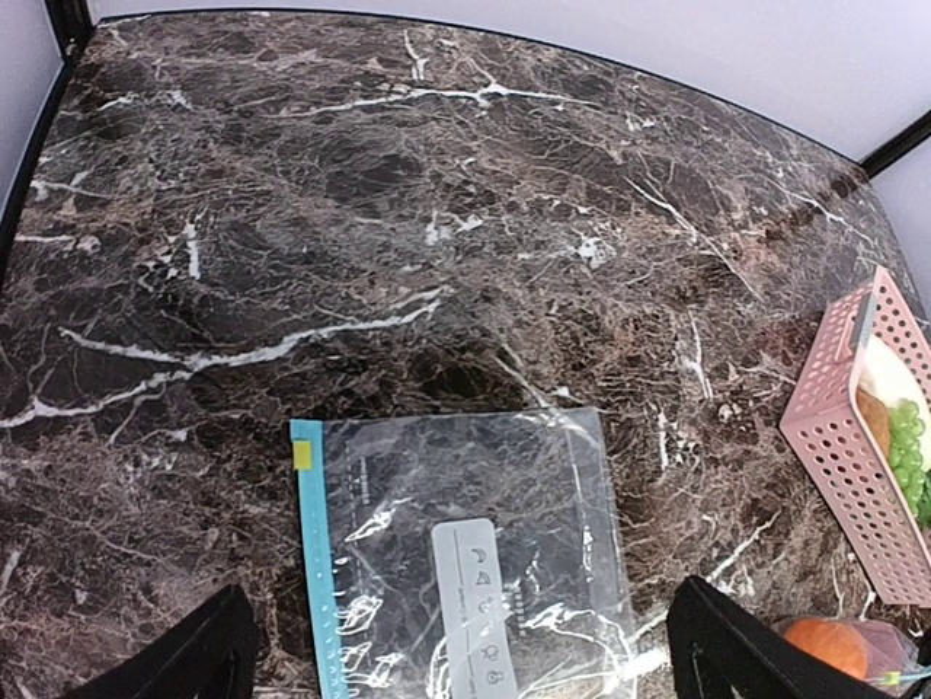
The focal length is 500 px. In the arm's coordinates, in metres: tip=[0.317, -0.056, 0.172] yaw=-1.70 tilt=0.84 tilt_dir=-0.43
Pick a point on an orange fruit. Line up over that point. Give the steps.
Orange fruit: at (832, 641)
Spot straight below the gripper: (364, 569)
Gap right in the picture ≈ 0.303 m
Gap up in the picture ≈ -0.088 m
Picture right, in the arm's axes = (cos(yaw), sin(yaw)) = (cos(-1.70), sin(-1.70)) = (-0.129, -0.992)
Picture up, in the arm's axes = (-sin(yaw), cos(yaw)) = (0.992, -0.129)
Move = gap right × picture right + gap up × picture up = 0.303 × (-0.129, -0.992) + (-0.088) × (0.992, -0.129) = (-0.126, -0.289) m
Target = tip + move = (0.317, -0.056) + (-0.126, -0.289) = (0.191, -0.345) m
Length of the move = √((-0.126)² + (-0.289)²) = 0.315 m
Lined up already (within 0.02 m)? 0.315 ≥ 0.02, so no
